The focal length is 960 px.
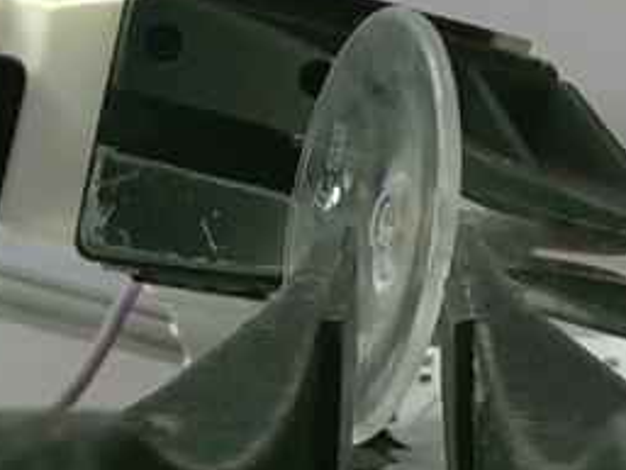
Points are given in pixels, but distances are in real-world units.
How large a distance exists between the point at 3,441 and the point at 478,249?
0.322 ft

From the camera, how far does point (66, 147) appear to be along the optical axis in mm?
216

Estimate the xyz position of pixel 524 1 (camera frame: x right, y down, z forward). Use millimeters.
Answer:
(160, -176, 701)

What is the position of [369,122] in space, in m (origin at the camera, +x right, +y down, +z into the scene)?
(0.010, -0.019, 0.161)

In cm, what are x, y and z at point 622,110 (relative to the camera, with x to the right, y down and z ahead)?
(25.1, -10.0, 75.3)

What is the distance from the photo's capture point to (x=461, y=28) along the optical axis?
220 mm

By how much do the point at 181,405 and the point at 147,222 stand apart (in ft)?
0.40

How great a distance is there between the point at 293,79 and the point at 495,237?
53mm

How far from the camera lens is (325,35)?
20.5 centimetres

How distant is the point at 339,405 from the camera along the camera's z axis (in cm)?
9.7

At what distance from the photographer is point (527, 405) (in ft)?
0.26

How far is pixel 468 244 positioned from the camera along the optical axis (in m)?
0.13

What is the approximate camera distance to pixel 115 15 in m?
0.21

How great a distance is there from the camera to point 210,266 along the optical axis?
0.666ft

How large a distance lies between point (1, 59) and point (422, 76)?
10.4cm

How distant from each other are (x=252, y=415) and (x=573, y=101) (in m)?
0.15

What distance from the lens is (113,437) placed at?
3.8 cm

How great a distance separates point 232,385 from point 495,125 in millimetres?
122
